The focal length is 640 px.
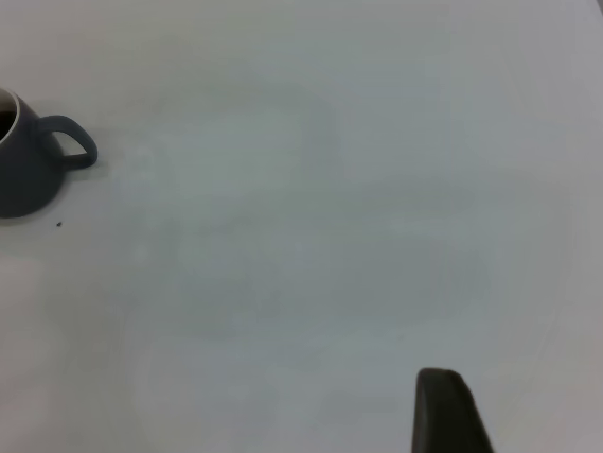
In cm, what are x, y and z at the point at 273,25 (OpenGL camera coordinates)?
(-2.8, 20.2, -65.5)

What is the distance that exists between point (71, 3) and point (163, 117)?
0.631 ft

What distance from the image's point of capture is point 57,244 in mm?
542

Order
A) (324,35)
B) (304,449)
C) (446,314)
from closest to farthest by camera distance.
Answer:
1. (304,449)
2. (446,314)
3. (324,35)

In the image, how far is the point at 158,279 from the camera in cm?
52.1

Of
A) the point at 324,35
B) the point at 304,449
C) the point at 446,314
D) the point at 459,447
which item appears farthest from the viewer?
the point at 324,35

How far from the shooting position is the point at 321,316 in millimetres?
499

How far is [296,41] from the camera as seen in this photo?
642 mm

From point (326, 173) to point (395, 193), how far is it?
62 mm

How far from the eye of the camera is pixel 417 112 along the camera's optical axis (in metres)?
0.592

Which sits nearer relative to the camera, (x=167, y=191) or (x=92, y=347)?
(x=92, y=347)

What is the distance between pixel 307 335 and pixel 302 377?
32mm

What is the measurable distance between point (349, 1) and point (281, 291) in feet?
1.074

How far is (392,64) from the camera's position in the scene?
622 mm

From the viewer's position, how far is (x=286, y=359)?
0.483 meters

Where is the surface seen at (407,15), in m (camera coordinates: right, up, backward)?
(0.105, 0.210, -0.652)

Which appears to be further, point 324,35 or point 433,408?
point 324,35

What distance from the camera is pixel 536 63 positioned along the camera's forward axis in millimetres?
613

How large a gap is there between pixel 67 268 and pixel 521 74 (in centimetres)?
44.0

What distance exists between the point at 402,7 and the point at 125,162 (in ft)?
1.035

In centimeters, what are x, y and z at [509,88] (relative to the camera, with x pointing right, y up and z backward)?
(19.0, 12.6, -60.0)

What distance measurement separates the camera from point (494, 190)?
54.7 centimetres
